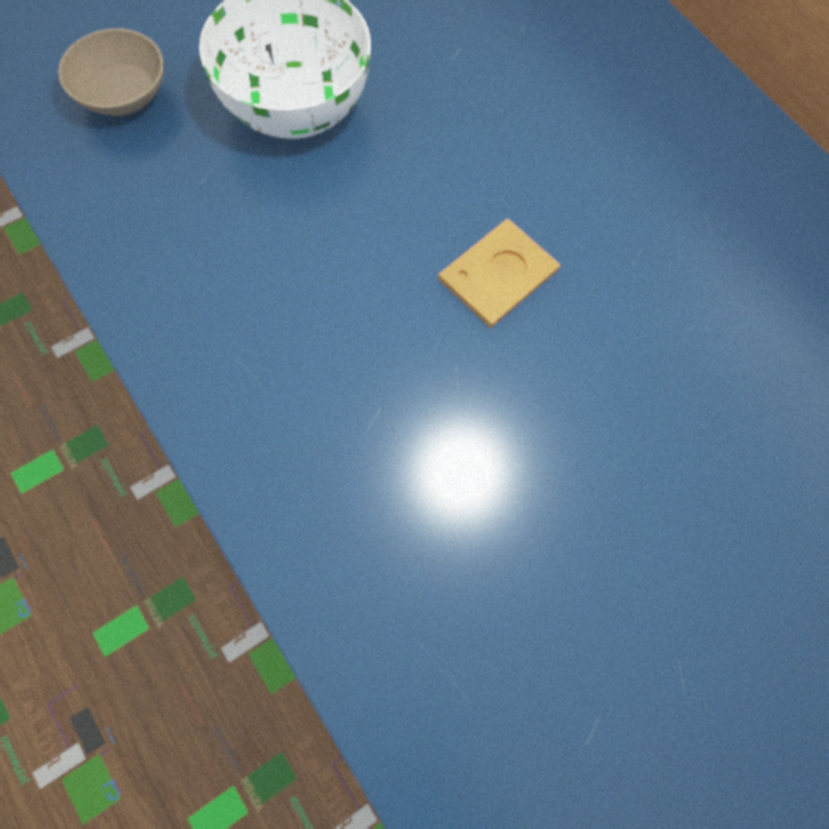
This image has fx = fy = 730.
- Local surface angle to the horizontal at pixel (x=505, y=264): 0°
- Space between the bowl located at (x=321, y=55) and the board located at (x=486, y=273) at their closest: 16.7 cm
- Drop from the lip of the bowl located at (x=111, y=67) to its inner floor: 2.6 cm
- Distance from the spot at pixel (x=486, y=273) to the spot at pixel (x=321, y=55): 28.2 cm
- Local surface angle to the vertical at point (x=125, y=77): 90°
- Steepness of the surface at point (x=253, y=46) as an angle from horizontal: 57°
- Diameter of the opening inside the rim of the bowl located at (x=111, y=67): 8.9 cm
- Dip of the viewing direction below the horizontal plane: 69°
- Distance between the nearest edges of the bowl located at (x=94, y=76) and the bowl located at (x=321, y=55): 4.7 cm
